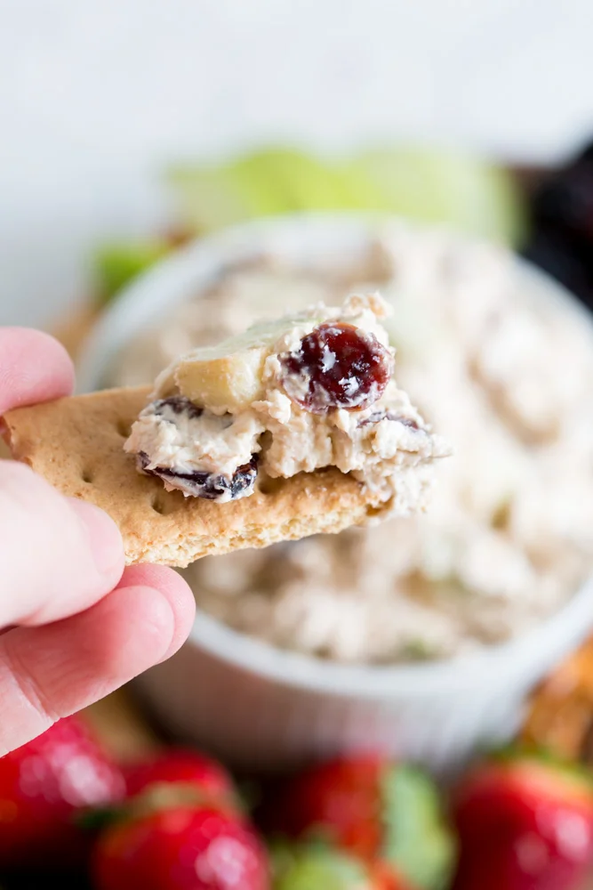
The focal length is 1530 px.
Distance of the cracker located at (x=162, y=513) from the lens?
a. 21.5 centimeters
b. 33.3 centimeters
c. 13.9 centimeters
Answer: a.
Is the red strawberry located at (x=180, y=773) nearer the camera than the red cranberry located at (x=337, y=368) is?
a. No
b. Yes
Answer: a.
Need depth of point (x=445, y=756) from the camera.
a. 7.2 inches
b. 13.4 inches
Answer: b.
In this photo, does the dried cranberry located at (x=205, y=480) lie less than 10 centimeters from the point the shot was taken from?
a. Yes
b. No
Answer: b.
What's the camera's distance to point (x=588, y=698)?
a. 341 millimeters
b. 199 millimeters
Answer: a.
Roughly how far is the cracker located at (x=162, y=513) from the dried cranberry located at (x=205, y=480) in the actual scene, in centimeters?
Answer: 1.1 centimeters.
